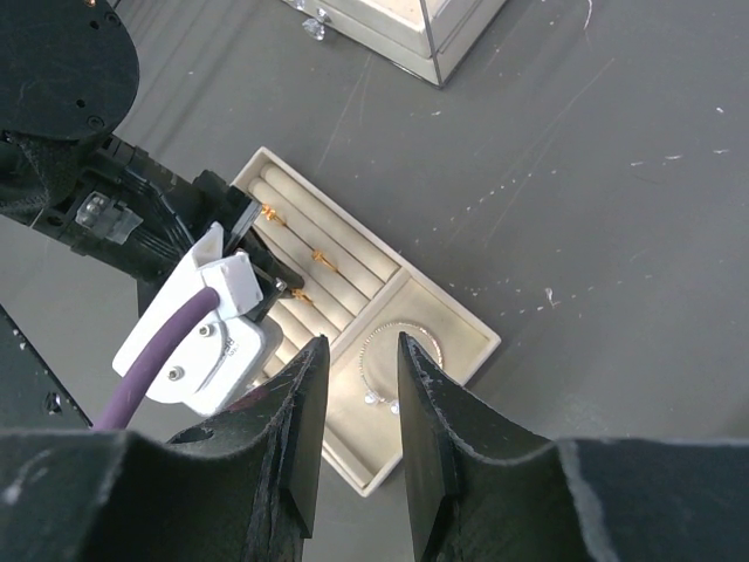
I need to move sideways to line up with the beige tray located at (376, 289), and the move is 0.5 cm right.
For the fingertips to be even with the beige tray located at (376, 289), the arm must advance 12.7 cm.
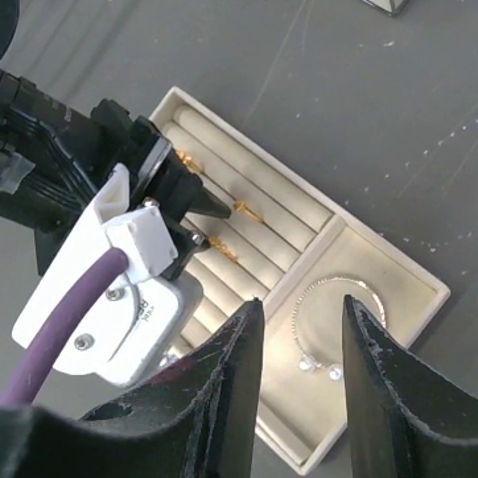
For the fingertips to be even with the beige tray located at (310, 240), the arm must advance 12.9 cm.
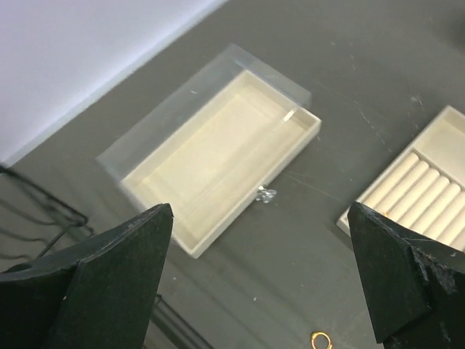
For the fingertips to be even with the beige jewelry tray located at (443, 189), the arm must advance 15.7 cm.
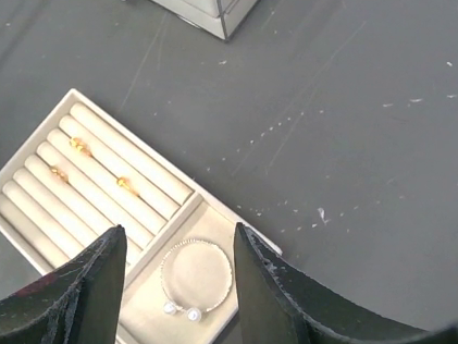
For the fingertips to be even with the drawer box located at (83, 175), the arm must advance 16.0 cm.
